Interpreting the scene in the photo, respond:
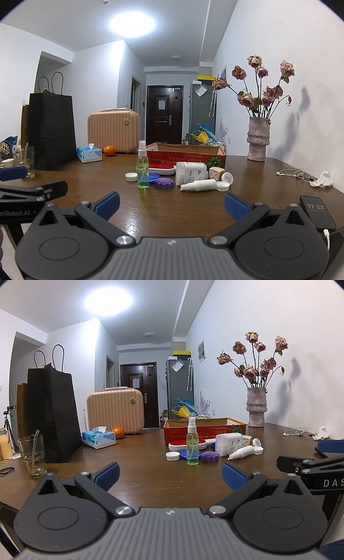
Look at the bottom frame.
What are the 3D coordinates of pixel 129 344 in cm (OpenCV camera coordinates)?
(-131.4, -248.5, 454.3)

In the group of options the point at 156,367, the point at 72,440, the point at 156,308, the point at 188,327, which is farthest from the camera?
the point at 156,367

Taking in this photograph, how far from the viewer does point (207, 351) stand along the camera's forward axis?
2318 mm

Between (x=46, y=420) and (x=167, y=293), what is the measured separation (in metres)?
2.76

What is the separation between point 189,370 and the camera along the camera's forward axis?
336.9 cm

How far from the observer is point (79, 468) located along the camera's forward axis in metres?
0.40

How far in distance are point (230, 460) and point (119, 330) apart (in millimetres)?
4141

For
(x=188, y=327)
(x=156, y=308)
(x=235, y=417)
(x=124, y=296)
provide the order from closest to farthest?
(x=235, y=417), (x=124, y=296), (x=156, y=308), (x=188, y=327)

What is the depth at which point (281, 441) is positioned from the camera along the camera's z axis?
1.824ft

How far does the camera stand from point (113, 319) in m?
2.78

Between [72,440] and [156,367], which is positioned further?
[156,367]

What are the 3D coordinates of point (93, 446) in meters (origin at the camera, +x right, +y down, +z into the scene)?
(-0.311, 0.093, 0.585)

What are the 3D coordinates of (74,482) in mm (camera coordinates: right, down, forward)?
(-57, 34, 77)

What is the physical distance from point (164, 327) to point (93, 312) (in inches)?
70.35

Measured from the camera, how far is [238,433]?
0.47m

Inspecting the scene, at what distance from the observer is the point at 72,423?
0.57 meters

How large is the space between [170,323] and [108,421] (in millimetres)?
3419

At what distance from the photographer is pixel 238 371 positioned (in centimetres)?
91.5

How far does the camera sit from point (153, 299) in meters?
2.23

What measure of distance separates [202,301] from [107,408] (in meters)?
2.52

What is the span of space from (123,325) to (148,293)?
53.88 inches

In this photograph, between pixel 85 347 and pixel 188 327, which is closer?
pixel 85 347

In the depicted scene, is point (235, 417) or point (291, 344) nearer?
point (291, 344)
